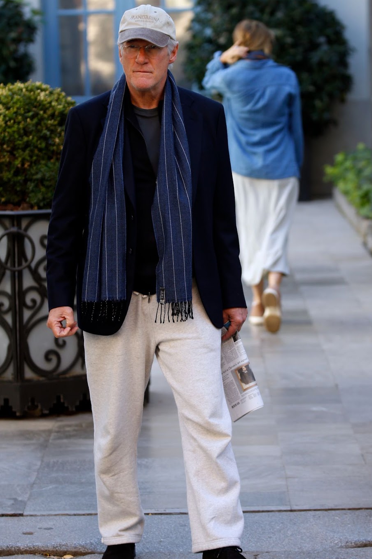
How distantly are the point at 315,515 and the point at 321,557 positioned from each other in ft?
2.32

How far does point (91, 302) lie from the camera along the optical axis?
21.7 ft

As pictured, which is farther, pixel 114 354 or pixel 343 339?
pixel 343 339

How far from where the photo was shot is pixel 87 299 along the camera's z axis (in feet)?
21.5

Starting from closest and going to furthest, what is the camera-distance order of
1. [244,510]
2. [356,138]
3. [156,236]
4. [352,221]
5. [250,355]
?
[156,236]
[244,510]
[250,355]
[352,221]
[356,138]

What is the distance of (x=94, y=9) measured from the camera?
94.3ft

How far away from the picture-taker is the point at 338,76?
1054 inches

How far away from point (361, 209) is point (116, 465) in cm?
1600

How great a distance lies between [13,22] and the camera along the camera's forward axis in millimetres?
26985

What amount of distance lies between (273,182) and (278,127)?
0.41 metres

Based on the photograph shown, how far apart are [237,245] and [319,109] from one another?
780 inches

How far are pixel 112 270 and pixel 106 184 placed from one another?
0.27 metres

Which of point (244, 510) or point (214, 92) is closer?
point (244, 510)

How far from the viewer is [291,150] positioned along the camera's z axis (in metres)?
14.4

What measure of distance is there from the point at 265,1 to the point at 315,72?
3.88ft

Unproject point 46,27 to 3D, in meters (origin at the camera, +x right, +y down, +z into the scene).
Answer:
(-1.98, -3.56, 28.90)

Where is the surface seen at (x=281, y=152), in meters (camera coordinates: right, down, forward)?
(0.67, -0.89, 14.33)

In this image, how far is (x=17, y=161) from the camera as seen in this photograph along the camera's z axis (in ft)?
33.3

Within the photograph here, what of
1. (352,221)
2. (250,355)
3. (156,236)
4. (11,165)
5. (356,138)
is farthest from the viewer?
(356,138)

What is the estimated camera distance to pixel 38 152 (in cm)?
1021

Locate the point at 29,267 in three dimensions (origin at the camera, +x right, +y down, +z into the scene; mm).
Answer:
(-774, -60, 10108)

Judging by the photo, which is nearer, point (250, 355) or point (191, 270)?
point (191, 270)

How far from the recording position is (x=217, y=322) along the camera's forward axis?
6.75 m
